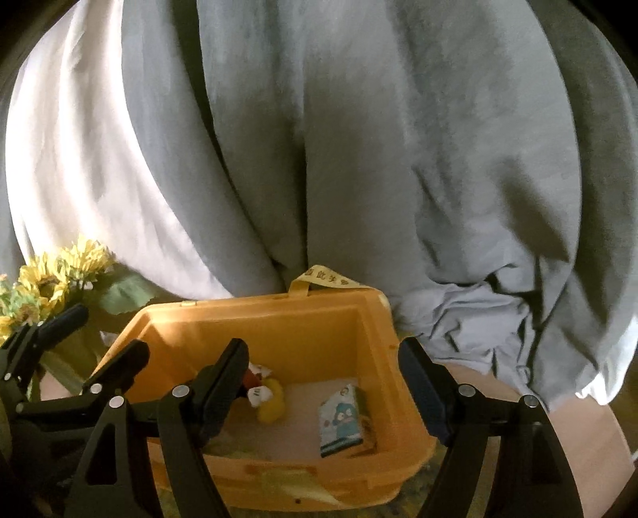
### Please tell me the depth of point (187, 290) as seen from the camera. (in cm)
Maybe 35.6 cm.

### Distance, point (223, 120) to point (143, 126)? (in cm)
Straight line: 11.9 cm.

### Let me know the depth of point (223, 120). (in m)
About 0.197 m.

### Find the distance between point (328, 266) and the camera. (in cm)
Close to 27.6 cm.

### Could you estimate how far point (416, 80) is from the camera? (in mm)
It's roughly 203 mm from the lens.

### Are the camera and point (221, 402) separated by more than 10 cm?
No.

